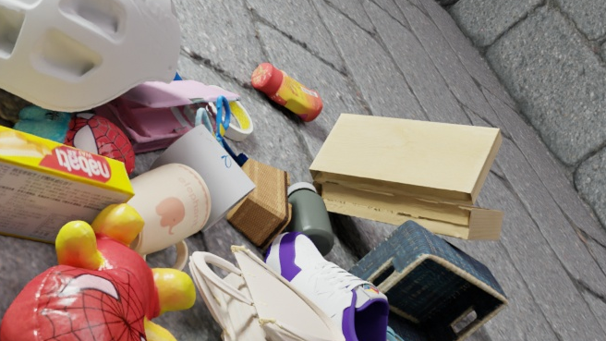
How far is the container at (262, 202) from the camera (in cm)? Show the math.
Edges: (280, 169), (256, 247)
Actual span ≈ 10.5 cm
Span in pixels = √((280 - 256)² + (247 - 169)²) = 82 px
Focal length ≈ 850 px
Distance = focal length × actual span / span in pixels = 850 × 10.5 / 82 = 108.8 cm
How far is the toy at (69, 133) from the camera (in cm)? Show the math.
Edges: (20, 110), (135, 154)
Actual span ≈ 12.9 cm
Span in pixels = √((135 - 20)² + (154 - 110)²) = 123 px
Distance = focal length × actual span / span in pixels = 850 × 12.9 / 123 = 89.1 cm
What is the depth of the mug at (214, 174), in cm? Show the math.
Edges: (173, 142), (230, 209)
Actual span ≈ 10.6 cm
Span in pixels = √((230 - 173)² + (209 - 142)²) = 88 px
Distance = focal length × actual span / span in pixels = 850 × 10.6 / 88 = 102.4 cm
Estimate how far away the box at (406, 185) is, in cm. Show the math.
Edges: (309, 166), (483, 183)
Actual span ≈ 25.2 cm
Span in pixels = √((483 - 309)² + (183 - 166)²) = 175 px
Distance = focal length × actual span / span in pixels = 850 × 25.2 / 175 = 122.4 cm
